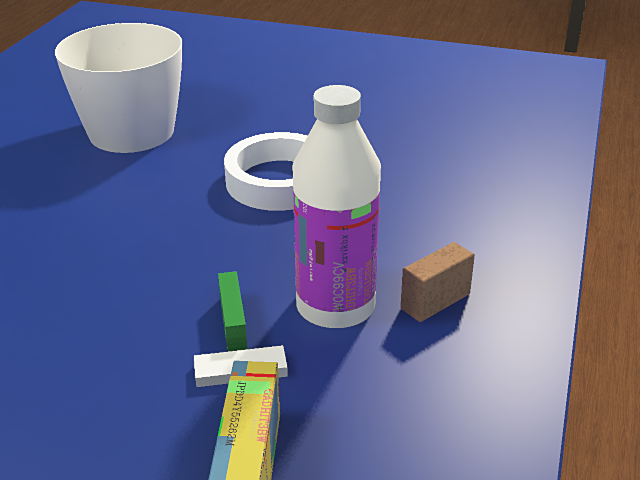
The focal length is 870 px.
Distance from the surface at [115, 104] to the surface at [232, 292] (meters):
0.268 meters
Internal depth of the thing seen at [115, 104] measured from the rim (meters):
0.089 meters
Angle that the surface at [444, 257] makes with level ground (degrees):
0°
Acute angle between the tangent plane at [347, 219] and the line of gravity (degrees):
0°
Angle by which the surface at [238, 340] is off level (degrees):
90°
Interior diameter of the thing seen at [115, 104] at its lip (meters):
0.116 meters
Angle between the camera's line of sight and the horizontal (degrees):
35°
